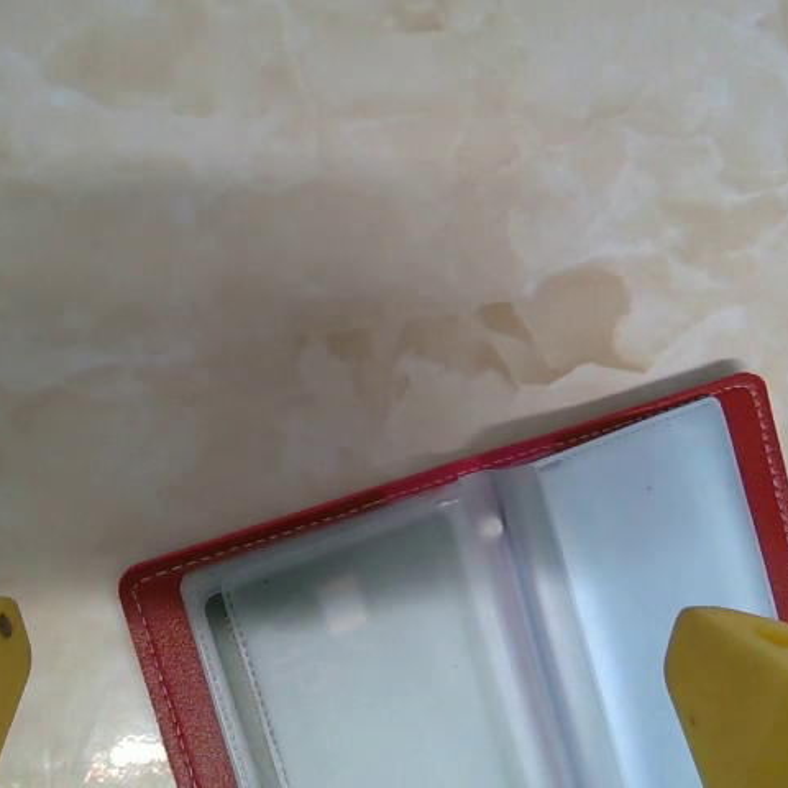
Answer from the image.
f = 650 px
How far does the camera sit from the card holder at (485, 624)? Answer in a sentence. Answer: The camera is separated from the card holder at (485, 624) by 5.8 inches.
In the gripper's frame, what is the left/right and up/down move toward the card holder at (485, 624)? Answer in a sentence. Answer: To center the card holder at (485, 624) on the tool axis, the gripper moves 1.2 inches right and 1.6 inches down.
